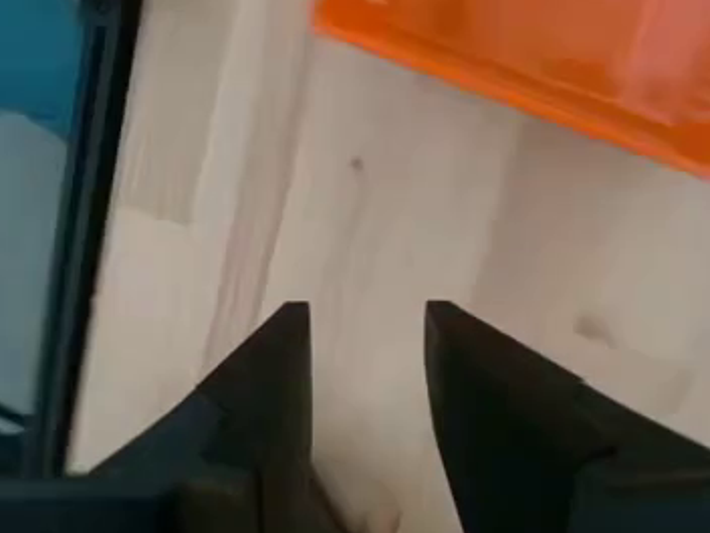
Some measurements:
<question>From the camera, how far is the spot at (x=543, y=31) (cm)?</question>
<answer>approximately 25.2cm</answer>
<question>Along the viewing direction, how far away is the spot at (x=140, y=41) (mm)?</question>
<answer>approximately 317mm</answer>
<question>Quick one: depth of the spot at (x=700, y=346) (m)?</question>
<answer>approximately 0.277m</answer>
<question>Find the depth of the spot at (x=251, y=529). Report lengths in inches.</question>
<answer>approximately 2.1in</answer>
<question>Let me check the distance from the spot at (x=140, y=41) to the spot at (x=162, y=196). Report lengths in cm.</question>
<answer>approximately 7.9cm</answer>
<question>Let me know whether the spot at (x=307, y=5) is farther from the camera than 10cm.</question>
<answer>yes</answer>
